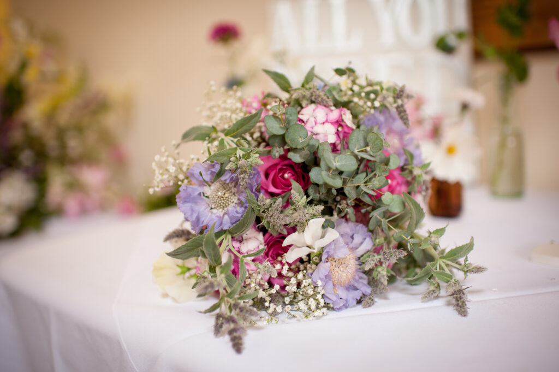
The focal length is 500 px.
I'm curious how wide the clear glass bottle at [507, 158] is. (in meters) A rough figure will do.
roughly 0.05 metres
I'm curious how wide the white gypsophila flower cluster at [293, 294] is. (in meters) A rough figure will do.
roughly 0.06 metres
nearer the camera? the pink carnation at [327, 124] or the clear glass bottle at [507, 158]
the pink carnation
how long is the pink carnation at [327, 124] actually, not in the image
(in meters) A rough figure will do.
roughly 0.05 metres
